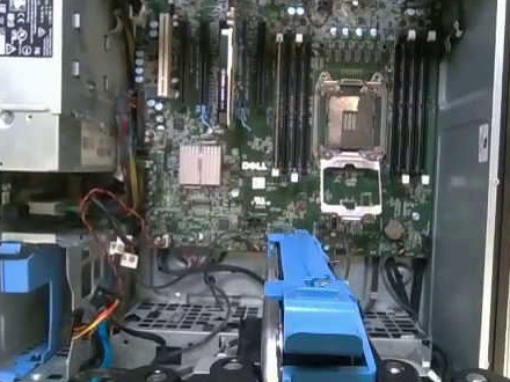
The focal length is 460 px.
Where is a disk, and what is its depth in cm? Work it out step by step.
Position in the image: (318, 318)
Edges: (261, 355), (370, 341)
Span in the image = sqrt((370 - 261)^2 + (355 - 341)^2) = 110 px
Actual span ≈ 2.7 cm
Distance from the camera = focal length * actual span / span in the image = 460 * 2.7 / 110 = 11.3 cm
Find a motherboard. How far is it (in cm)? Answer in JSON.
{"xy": [289, 111], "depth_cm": 48.6}
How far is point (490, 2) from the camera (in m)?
0.361
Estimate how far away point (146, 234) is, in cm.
49.3
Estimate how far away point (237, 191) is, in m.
0.490
